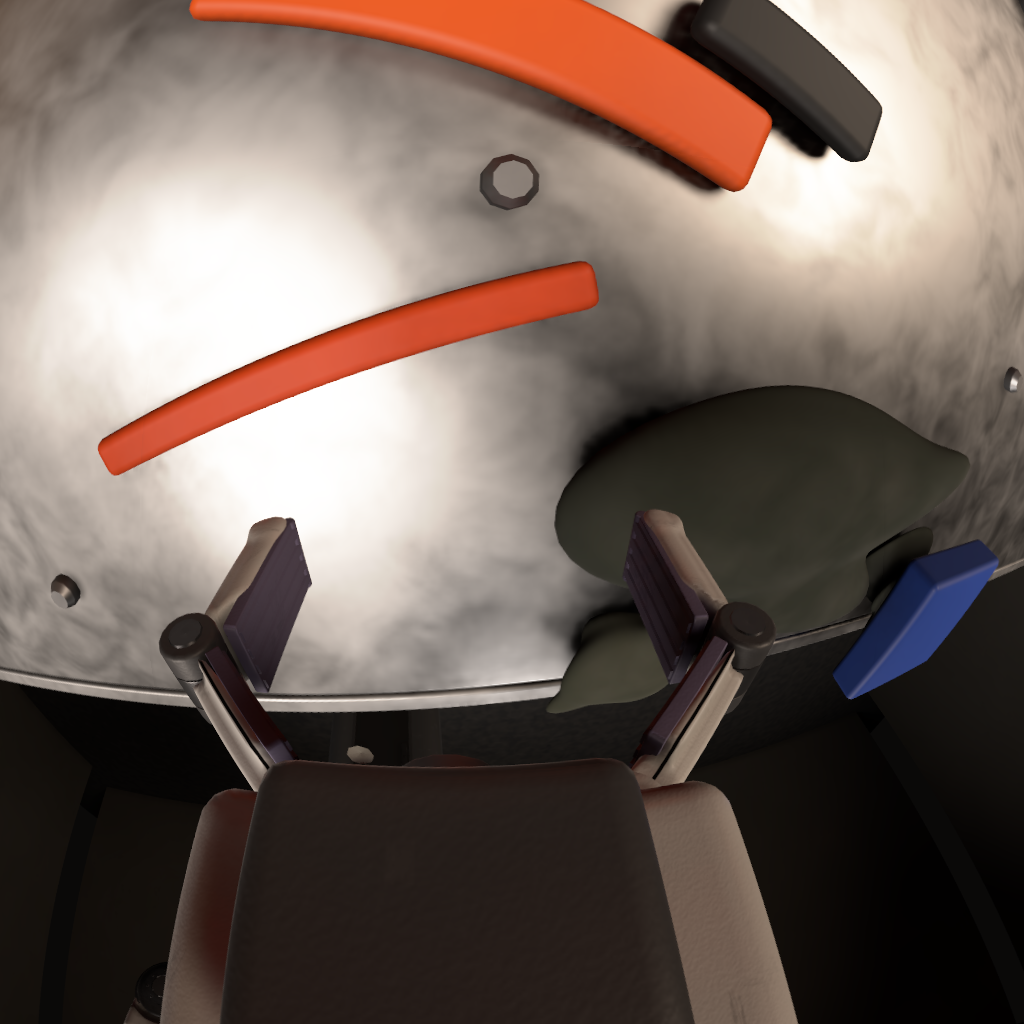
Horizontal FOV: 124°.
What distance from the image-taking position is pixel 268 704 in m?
0.309

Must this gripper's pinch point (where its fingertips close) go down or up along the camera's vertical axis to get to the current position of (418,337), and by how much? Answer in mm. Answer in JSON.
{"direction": "up", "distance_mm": 81}

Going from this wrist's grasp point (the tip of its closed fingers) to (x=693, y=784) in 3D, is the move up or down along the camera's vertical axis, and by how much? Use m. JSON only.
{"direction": "down", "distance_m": 0.025}

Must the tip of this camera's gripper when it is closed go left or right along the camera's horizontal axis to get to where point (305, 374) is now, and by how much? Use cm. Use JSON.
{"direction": "left", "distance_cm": 7.3}

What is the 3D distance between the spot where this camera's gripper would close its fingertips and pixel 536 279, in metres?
0.114

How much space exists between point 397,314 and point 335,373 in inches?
1.42

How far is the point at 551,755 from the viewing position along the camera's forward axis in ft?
6.736

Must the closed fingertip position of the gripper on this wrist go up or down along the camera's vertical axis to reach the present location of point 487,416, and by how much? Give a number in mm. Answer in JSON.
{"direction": "up", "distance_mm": 55}

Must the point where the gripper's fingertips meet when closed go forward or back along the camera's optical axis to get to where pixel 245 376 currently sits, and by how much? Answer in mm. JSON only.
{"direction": "forward", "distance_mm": 41}

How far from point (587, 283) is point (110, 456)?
0.800 feet

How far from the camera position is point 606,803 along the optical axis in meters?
0.030

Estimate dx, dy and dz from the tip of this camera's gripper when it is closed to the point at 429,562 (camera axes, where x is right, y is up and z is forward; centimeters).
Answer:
(-3.2, -1.8, 12.3)

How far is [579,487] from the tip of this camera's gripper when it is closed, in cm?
7.7

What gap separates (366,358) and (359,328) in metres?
0.013

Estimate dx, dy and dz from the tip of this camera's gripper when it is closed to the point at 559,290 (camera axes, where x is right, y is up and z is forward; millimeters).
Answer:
(33, 101, 44)

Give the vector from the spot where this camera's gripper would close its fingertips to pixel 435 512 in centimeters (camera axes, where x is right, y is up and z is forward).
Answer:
(-2.6, 1.0, 10.6)

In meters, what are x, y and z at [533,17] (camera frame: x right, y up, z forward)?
(0.008, 0.188, 0.110)

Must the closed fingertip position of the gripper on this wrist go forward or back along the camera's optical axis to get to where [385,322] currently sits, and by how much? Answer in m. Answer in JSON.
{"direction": "forward", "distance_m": 0.041}

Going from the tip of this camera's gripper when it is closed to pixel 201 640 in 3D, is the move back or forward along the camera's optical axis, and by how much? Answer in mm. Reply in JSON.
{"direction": "back", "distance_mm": 53}

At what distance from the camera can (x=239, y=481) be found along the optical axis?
0.699 ft
